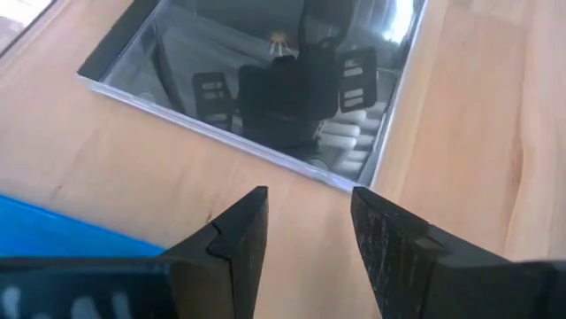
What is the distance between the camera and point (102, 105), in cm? 13.3
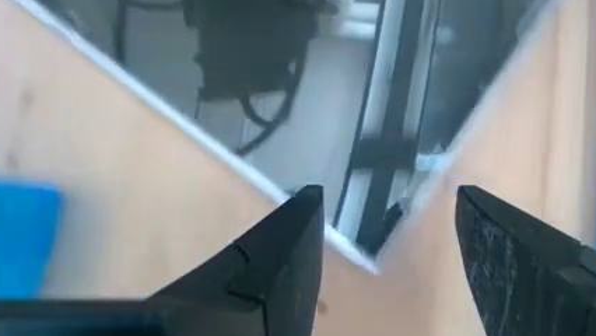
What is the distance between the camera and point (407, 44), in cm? 13.6
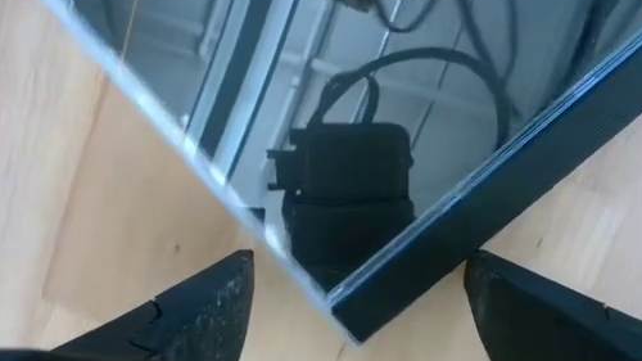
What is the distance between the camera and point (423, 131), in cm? 10.9
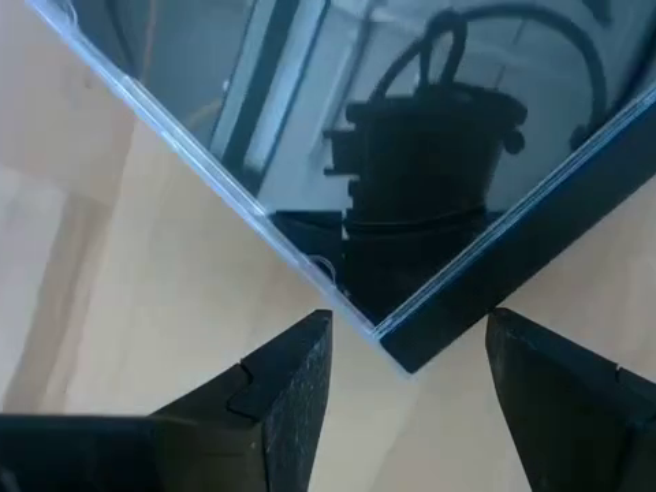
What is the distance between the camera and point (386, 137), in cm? 10.7
